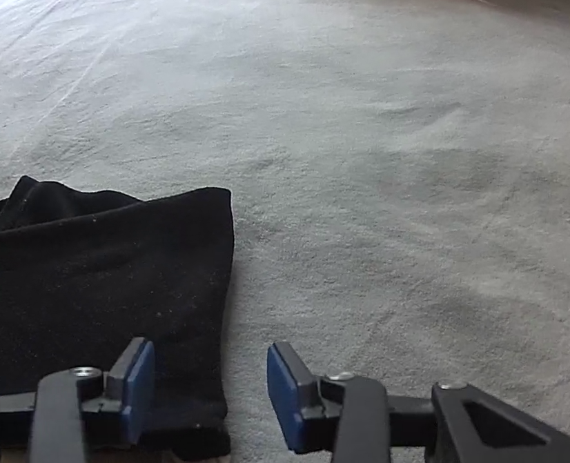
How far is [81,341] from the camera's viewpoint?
21.0cm

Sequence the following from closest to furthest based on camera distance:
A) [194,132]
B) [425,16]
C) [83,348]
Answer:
[83,348], [194,132], [425,16]

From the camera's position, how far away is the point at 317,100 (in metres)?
0.376

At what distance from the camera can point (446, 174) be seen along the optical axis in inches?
11.58

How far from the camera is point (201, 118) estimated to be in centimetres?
37.2

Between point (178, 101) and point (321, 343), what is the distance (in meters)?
0.265

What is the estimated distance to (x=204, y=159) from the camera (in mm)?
328

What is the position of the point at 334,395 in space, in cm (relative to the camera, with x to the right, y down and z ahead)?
(1.0, 3.2, 9.9)

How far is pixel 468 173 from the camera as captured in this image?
0.961ft

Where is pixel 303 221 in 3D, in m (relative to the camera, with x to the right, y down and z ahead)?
(0.010, -0.005, 0.272)

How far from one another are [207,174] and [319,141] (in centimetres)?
7.6

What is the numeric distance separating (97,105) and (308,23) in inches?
9.61

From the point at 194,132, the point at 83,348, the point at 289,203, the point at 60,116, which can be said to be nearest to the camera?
the point at 83,348

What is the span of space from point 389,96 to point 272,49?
149 millimetres

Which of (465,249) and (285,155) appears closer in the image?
(465,249)

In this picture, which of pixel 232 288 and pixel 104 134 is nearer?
pixel 232 288

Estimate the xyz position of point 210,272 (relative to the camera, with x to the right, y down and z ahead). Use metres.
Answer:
(-0.035, 0.019, 0.240)

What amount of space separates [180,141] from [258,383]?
20.5cm

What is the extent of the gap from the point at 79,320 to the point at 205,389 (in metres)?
0.076

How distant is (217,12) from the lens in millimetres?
592

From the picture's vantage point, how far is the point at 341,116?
1.167 ft

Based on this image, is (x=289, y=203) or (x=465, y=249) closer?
(x=465, y=249)

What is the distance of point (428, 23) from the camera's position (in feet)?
1.617
